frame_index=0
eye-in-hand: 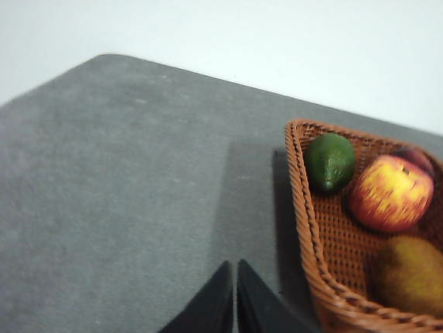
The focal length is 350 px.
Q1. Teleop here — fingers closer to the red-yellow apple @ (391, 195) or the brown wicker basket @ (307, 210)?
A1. brown wicker basket

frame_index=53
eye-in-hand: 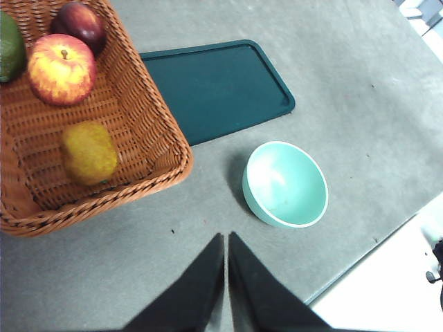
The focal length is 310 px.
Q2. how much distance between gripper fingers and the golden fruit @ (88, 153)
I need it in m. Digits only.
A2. 0.25

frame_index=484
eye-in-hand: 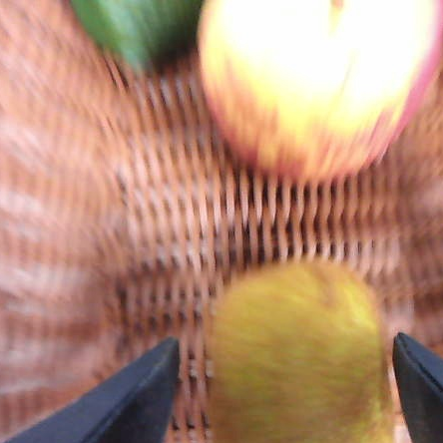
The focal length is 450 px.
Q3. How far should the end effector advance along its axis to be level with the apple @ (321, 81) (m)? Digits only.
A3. 0.02

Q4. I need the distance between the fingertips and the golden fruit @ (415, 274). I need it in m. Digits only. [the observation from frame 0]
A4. 0.18

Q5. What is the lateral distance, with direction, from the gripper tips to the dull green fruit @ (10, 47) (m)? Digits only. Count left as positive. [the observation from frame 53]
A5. 0.23

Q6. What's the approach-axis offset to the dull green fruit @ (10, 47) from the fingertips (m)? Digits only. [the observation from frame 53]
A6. 0.26

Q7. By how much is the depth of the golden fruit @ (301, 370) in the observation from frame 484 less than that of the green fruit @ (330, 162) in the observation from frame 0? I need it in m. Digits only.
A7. 0.25

